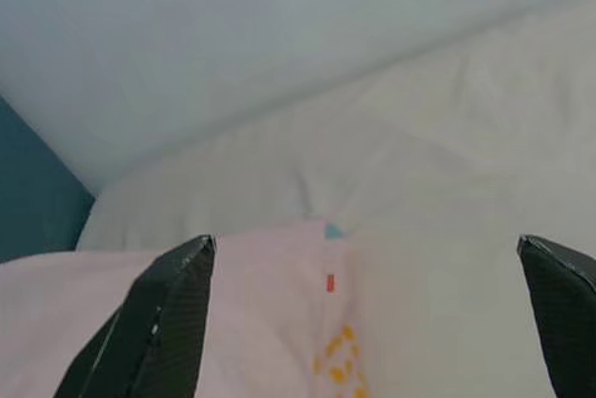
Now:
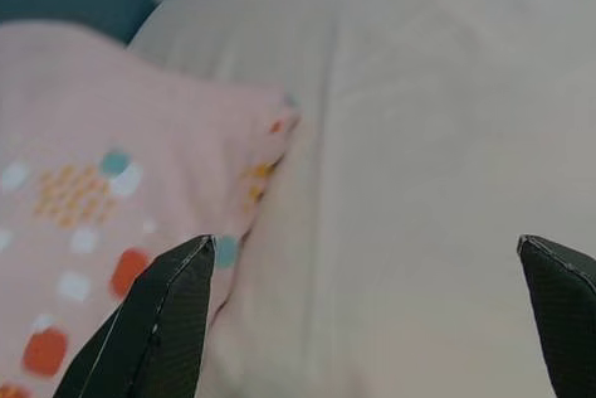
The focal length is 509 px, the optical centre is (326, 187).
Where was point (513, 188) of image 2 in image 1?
hidden
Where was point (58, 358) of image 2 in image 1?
out of view
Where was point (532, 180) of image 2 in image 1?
hidden
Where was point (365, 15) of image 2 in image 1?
[326, 157]
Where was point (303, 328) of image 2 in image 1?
out of view
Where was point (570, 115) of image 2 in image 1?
[587, 207]
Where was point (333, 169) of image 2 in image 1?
[370, 334]
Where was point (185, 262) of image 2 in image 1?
on the gripper
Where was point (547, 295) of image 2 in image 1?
on the gripper
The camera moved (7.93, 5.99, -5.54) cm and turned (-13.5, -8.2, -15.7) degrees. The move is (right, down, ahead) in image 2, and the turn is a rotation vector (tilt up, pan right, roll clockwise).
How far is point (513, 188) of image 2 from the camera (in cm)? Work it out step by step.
Same point in image 1: hidden, so can't triangulate
Depth ≈ 47.2 cm
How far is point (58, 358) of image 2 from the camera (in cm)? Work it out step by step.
Same point in image 1: out of view, so can't triangulate
Depth ≈ 32.7 cm
